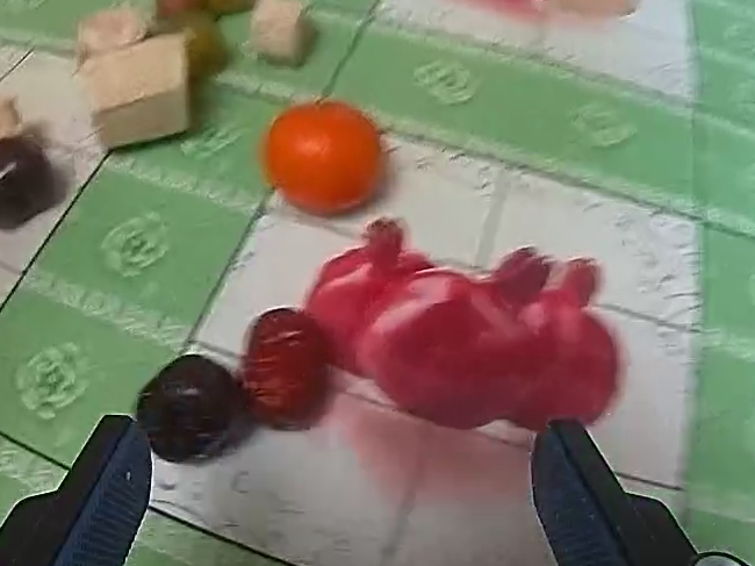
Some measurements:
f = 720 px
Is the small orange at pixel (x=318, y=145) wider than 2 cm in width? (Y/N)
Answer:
Y.
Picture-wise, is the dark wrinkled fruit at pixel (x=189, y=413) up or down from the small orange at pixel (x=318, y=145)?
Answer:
Down.
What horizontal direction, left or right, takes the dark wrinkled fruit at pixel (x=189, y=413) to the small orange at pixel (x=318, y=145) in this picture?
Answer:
Right.
